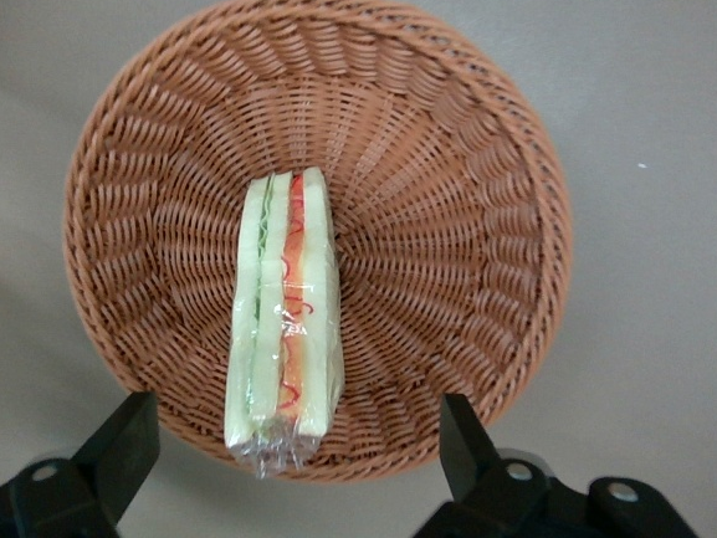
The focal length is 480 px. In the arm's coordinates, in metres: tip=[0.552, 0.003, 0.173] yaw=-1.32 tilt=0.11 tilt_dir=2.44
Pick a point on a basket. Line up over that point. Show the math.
Basket: at (435, 216)
Spot straight below the gripper: (329, 311)
Offset right in the picture ≈ 0.060 m
Offset up in the picture ≈ 0.036 m
Picture right, in the arm's axes = (cos(yaw), sin(yaw)) = (cos(-1.32), sin(-1.32)) = (0.248, -0.969)
Picture up, in the arm's axes = (-sin(yaw), cos(yaw)) = (0.969, 0.248)
Move = offset right * picture right + offset up * picture up = 0.060 * (0.248, -0.969) + 0.036 * (0.969, 0.248) = (0.050, -0.049) m
Goal = tip + move = (0.552, 0.003) + (0.050, -0.049) = (0.602, -0.046) m
Length of the move = sqrt(0.050^2 + (-0.049)^2) = 0.070 m
Lined up before the move (within 0.02 m)? 0.070 >= 0.02, so no
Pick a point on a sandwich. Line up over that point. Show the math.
Sandwich: at (286, 316)
Spot straight below the gripper: (329, 311)
Offset right in the picture ≈ -0.021 m
Offset up in the picture ≈ -0.001 m
Picture right, in the arm's axes = (cos(yaw), sin(yaw)) = (cos(-1.32), sin(-1.32)) = (0.248, -0.969)
Picture up, in the arm's axes = (-sin(yaw), cos(yaw)) = (0.969, 0.248)
Move = offset right * picture right + offset up * picture up = -0.021 * (0.248, -0.969) + (-0.001) * (0.969, 0.248) = (-0.006, 0.020) m
Goal = tip + move = (0.552, 0.003) + (-0.006, 0.020) = (0.546, 0.023) m
Length of the move = sqrt((-0.006)^2 + 0.020^2) = 0.021 m
Lined up before the move (within 0.02 m)? 0.021 >= 0.02, so no
